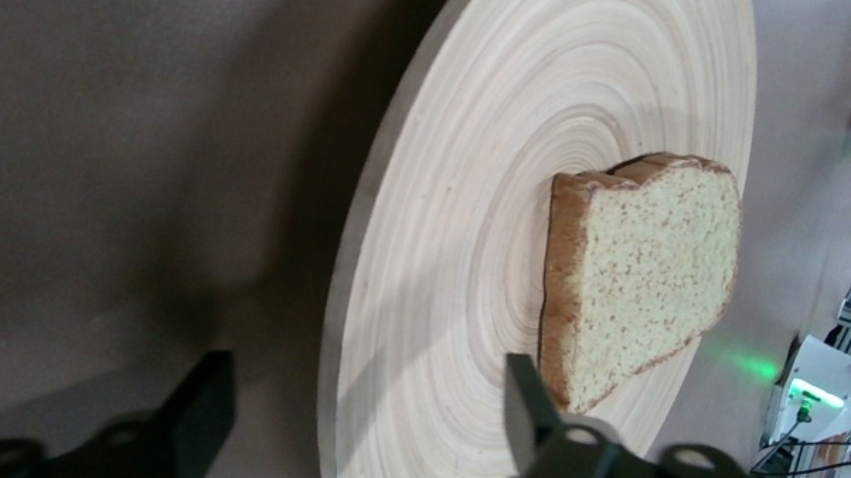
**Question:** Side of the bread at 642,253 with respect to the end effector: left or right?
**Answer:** right

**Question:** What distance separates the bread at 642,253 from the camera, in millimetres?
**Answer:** 266

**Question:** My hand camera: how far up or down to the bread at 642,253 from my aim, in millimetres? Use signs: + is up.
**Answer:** 20

